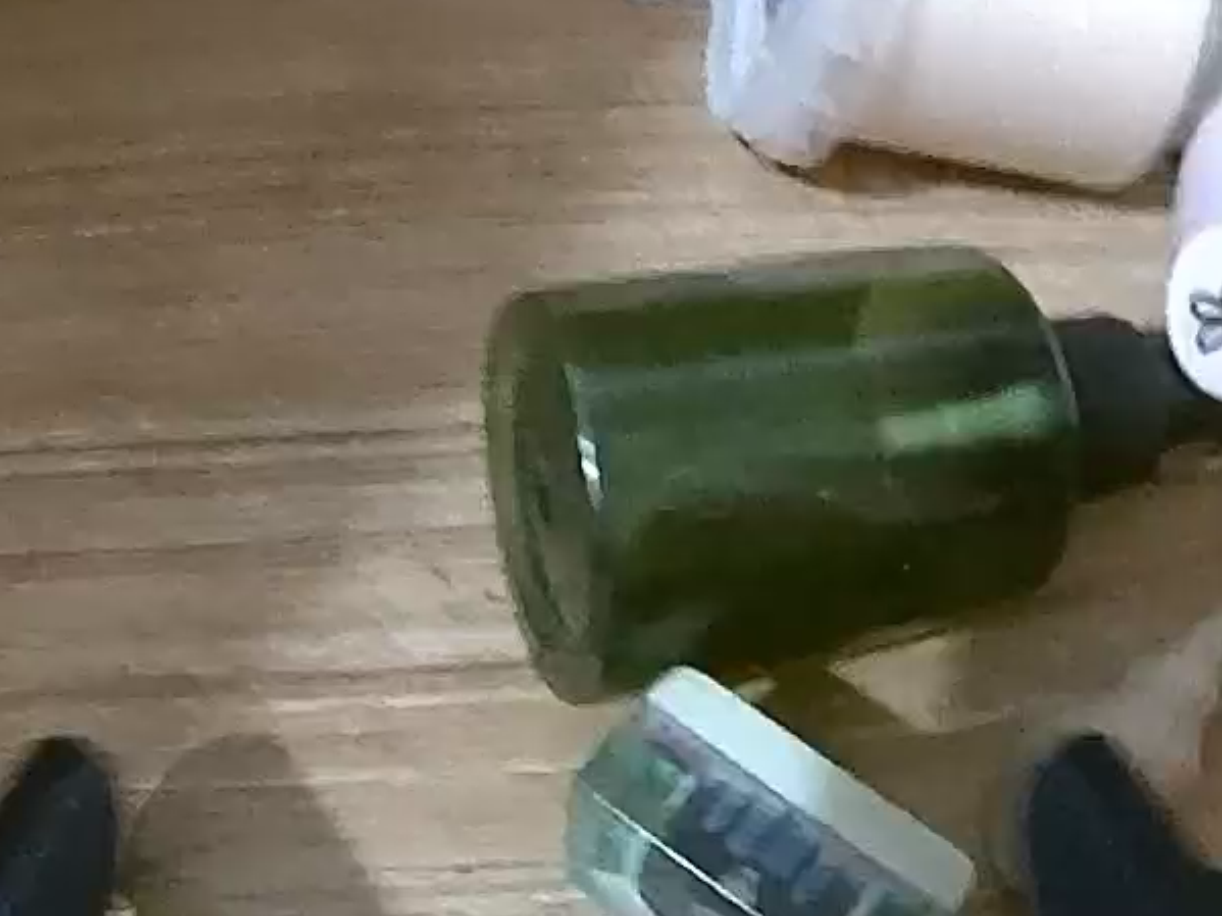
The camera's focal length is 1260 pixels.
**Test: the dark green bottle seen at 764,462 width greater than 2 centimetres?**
yes

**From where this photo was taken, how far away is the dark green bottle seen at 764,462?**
11.0 centimetres

